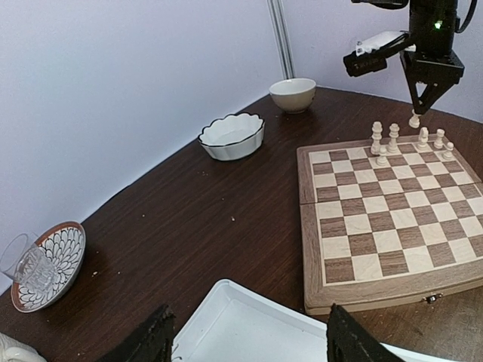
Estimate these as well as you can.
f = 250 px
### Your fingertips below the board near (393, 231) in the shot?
Yes.

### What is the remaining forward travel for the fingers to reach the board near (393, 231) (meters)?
That'd be 0.157 m.

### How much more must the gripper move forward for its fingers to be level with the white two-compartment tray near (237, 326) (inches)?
Around 4.0 in to go.

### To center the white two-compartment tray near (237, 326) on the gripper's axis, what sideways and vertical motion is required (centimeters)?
Go 1.5 cm to the left and 15.0 cm down.

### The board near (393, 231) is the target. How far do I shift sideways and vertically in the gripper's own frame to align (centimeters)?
The in-plane displacement from the gripper axis to the board near (393, 231) amounts to 16.7 cm to the right and 6.7 cm down.

